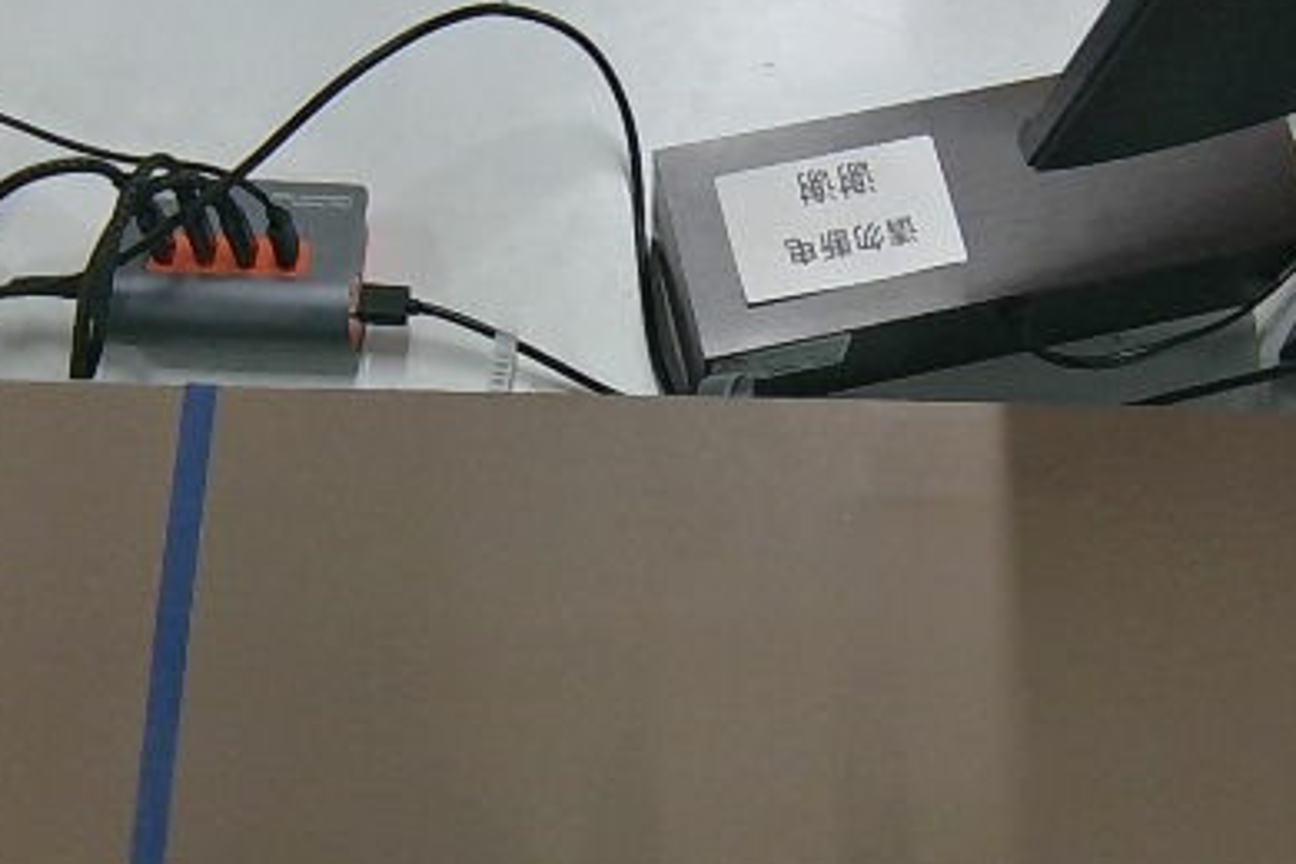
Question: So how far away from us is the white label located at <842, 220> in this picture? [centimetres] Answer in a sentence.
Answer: The white label located at <842, 220> sits 54 cm from the camera.

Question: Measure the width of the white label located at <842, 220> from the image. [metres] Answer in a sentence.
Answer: A grasp on the white label located at <842, 220> requires a jaw opening of about 0.05 m.

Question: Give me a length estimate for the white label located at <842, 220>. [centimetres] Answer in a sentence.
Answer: The estimate for the length of the white label located at <842, 220> is 8 cm.

